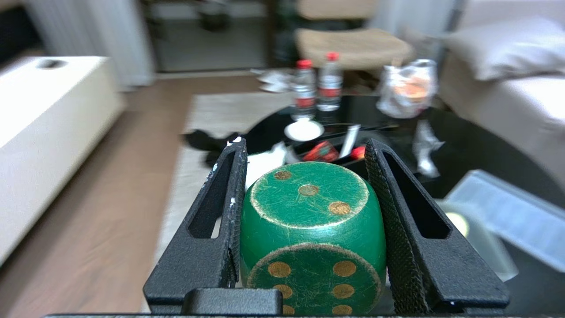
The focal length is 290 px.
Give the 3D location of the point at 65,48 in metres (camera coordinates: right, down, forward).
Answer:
(-1.405, -0.745, 1.871)

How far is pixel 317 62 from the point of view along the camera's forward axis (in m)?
1.619

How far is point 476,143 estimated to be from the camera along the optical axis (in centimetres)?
92.3

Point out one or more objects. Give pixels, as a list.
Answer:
- green die (311, 233)

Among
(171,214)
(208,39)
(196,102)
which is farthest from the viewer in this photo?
(208,39)

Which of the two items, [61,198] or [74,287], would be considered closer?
[74,287]

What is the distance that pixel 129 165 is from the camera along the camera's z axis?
4.977 ft

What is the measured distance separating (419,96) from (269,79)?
150.6cm

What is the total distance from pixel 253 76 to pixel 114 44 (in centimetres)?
98.5

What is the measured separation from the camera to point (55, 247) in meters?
1.147

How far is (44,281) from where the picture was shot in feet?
3.423

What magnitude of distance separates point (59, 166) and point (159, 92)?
39.30 inches

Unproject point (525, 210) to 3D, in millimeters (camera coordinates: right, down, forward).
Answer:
(613, 119, 716)

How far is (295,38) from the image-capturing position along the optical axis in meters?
2.299

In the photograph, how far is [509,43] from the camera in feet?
4.047

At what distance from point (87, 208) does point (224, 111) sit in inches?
37.88

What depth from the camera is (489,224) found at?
682mm

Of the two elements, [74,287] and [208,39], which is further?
[208,39]
